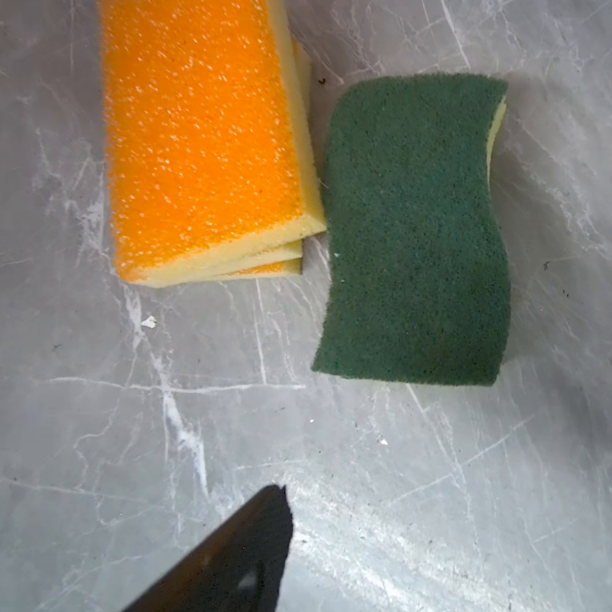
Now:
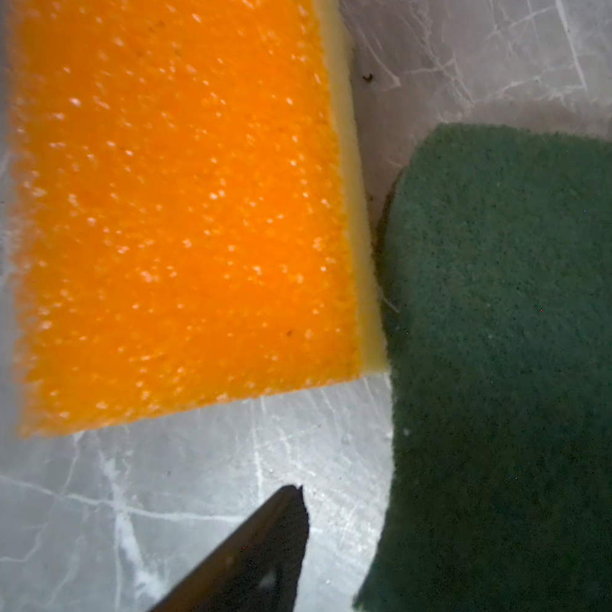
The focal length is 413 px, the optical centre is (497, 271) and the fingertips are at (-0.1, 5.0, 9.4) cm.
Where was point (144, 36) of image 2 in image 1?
[175, 50]
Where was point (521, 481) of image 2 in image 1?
[401, 269]
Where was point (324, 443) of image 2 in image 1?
[304, 326]
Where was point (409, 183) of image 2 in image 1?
[333, 118]
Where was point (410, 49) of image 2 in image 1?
[349, 59]
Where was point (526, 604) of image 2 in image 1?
[408, 339]
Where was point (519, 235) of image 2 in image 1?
[396, 133]
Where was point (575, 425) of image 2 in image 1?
[432, 232]
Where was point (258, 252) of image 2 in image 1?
[242, 153]
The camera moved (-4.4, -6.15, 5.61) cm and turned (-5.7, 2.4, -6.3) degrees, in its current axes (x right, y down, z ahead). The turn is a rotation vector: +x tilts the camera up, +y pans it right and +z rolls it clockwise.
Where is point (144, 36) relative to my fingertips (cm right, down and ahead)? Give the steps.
Same point in image 1: (175, 50)
Lens distortion: small, but non-square pixels can throw off triangulation
Depth by eye ≈ 9.1 cm
Right of the camera ≈ -7.8 cm
Down from the camera ≈ -4.8 cm
From the fingertips = (right, down, depth) - fingertips = (-7.8, -4.8, 9.1) - (-0.1, 5.0, 9.4) = (-7.7, -9.8, -0.3) cm
Between the fingers? no
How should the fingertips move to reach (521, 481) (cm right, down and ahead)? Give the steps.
Same point in image 1: (401, 269)
Lens distortion: small
Without the rotation = (401, 269) rotated by (5.7, -2.4, 6.3) degrees = (385, 216)
Shift in y = 216 - 481 = -265 px
Pixels from centre = 216 - 271 = -55 px
Depth = (focal length · move down - pixels from centre · move ahead) / shift = (413 · (-6.15) - (-55) · 5.61) / (-265) = (-2539.95 - (-308.55)) / (-265) = -2231.4 / (-265) = 8.4 cm
Right of the camera ≈ 0.5 cm
Down from the camera ≈ 4.0 cm
From the fingertips = (right, down, depth) - fingertips = (0.5, 4.0, 8.4) - (-0.1, 5.0, 9.4) = (0.6, -1.0, -1.0) cm
Between the fingers? maybe
